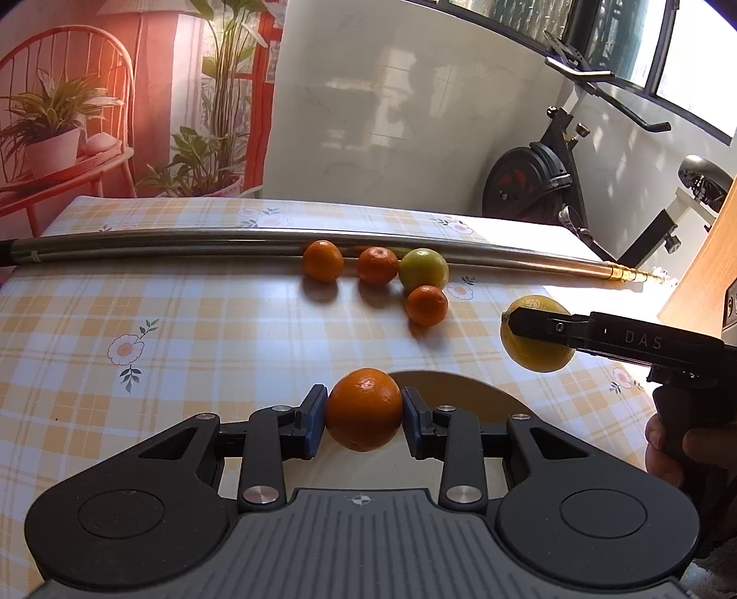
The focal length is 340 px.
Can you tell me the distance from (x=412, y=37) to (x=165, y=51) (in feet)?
3.047

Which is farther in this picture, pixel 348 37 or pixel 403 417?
pixel 348 37

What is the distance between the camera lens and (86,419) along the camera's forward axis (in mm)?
167

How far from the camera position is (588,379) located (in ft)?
0.965

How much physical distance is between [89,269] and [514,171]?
1.427 m

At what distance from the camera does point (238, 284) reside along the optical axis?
0.298 metres

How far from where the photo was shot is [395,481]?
0.190 m

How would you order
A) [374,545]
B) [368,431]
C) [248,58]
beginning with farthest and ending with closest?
[248,58] > [368,431] > [374,545]

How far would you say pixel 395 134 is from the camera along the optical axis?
1311 mm

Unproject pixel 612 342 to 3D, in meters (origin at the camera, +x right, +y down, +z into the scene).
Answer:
(0.123, 0.015, 0.137)

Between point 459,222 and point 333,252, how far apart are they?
27.7 centimetres

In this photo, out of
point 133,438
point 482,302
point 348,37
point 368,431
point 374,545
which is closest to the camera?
point 374,545

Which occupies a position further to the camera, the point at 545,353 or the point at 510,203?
the point at 510,203

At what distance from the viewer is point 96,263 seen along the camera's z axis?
27.5cm

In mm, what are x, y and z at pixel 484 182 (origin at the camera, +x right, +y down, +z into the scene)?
(591, -630, 1524)

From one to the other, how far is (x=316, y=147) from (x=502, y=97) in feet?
2.833

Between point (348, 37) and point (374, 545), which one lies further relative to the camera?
point (348, 37)

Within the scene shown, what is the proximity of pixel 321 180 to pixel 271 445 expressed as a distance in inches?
56.58

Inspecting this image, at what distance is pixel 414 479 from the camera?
193 millimetres

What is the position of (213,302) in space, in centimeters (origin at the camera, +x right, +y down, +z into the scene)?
(-12.6, -0.8, 27.4)

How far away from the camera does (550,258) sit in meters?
0.427

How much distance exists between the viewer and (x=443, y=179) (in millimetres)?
1491

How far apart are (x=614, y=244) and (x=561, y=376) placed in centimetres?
114.9
